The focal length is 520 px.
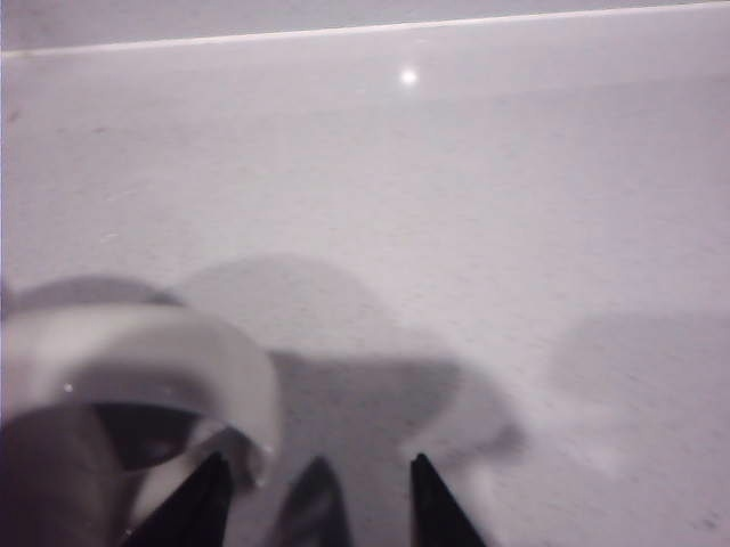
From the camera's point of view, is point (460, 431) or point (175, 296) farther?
point (175, 296)

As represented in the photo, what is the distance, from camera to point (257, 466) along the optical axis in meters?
0.140

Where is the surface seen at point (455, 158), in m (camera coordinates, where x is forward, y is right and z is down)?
(0.235, 0.038, -0.051)

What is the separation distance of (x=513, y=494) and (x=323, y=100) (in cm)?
20.6

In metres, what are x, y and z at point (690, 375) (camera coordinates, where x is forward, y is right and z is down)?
(0.161, 0.098, 0.032)

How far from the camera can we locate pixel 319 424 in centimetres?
14.9

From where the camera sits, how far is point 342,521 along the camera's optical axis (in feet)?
0.431

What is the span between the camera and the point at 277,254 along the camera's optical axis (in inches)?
7.64

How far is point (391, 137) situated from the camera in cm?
24.6

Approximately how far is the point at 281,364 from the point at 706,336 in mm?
139

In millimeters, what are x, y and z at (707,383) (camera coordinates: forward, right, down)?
(159, 103, 34)

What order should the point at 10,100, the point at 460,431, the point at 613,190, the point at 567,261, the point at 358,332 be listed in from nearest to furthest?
1. the point at 460,431
2. the point at 358,332
3. the point at 567,261
4. the point at 613,190
5. the point at 10,100

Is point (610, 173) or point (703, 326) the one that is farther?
point (610, 173)

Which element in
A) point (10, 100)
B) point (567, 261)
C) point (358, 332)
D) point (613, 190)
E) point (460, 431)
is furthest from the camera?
point (10, 100)

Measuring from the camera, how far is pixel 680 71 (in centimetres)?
29.1

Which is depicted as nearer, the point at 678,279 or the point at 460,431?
the point at 460,431

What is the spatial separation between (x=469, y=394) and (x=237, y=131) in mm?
167

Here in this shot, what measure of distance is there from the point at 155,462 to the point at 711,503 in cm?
14.7

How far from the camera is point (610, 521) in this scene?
13.2 centimetres

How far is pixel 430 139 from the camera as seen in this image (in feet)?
0.804

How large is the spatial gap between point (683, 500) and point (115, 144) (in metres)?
0.254

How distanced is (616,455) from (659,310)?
0.059 meters

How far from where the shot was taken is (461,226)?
0.205 m
